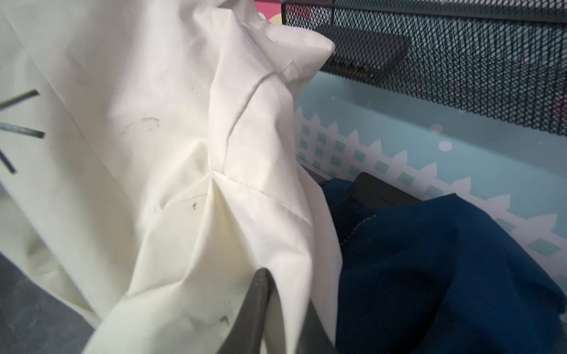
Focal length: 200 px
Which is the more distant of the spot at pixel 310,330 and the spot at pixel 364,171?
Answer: The spot at pixel 364,171
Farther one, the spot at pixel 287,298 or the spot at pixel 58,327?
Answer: The spot at pixel 58,327
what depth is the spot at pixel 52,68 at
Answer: 109 millimeters
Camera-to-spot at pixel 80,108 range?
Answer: 115 millimeters
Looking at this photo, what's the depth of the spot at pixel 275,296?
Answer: 74 millimeters
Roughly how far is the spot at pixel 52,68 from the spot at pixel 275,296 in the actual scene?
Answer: 161 millimeters
